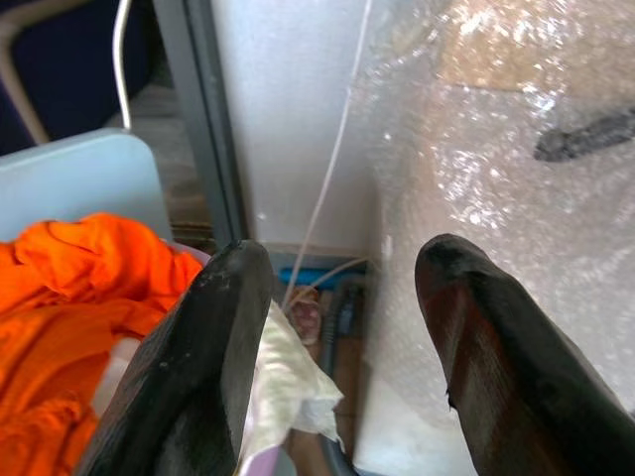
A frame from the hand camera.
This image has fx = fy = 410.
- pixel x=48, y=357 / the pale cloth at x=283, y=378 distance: 0.150 m
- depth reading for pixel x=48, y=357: 0.249 m
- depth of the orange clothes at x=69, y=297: 0.310 m
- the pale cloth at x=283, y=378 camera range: 0.291 m
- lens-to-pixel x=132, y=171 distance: 0.445 m
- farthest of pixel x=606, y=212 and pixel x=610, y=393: pixel x=606, y=212
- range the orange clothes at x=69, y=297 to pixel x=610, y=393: 0.344 m
